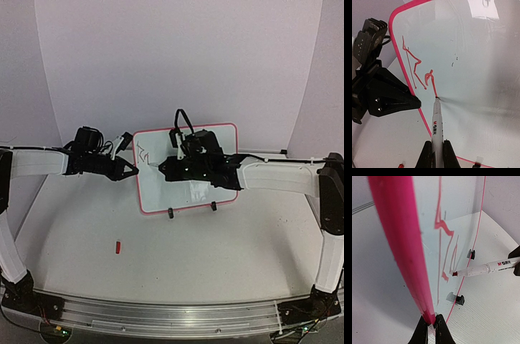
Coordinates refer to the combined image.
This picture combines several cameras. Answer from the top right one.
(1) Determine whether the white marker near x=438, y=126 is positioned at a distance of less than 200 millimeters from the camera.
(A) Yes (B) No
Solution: (A) Yes
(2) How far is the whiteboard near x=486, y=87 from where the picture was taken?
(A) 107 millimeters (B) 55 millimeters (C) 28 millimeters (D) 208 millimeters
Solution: (A) 107 millimeters
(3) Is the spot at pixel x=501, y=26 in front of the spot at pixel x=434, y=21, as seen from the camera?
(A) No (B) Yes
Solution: (B) Yes
